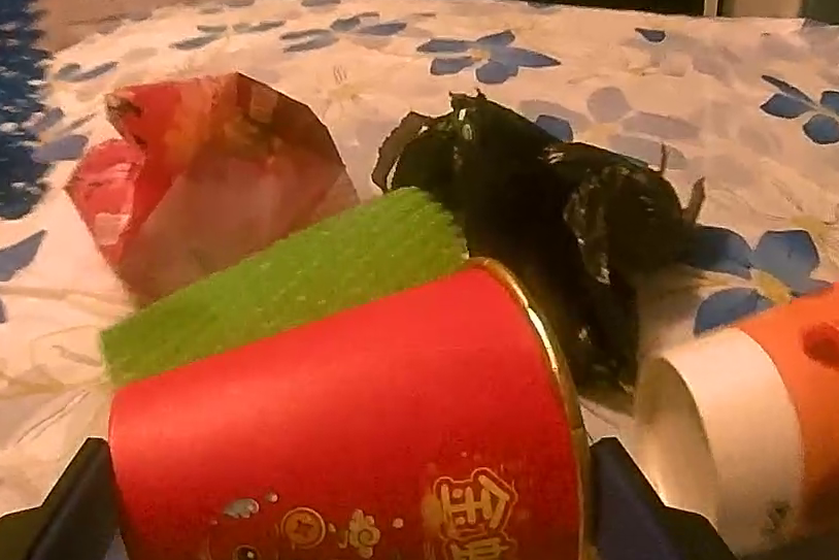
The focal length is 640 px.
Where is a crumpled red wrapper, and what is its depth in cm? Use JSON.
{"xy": [211, 169], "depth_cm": 23.9}
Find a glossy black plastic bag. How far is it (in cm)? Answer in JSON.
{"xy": [551, 210], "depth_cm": 19.0}
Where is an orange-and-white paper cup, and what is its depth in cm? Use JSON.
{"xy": [809, 406], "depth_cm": 10.9}
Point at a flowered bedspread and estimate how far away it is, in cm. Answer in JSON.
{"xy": [716, 107], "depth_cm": 34.4}
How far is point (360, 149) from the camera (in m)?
0.330
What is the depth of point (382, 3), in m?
0.567
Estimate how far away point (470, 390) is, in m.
0.108
